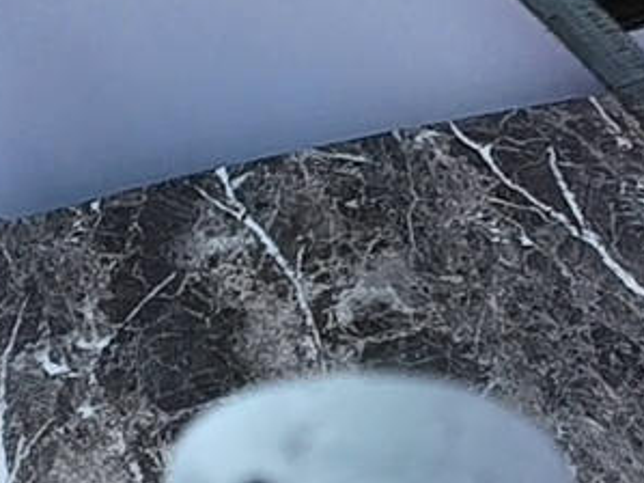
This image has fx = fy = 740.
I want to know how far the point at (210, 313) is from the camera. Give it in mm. 386 millimeters
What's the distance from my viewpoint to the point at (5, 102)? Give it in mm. 457 millimeters
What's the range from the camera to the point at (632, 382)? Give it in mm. 339 millimeters
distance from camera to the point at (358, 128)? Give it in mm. 533 millimeters
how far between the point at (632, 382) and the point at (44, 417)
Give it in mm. 292 millimeters
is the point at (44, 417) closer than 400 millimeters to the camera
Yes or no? yes
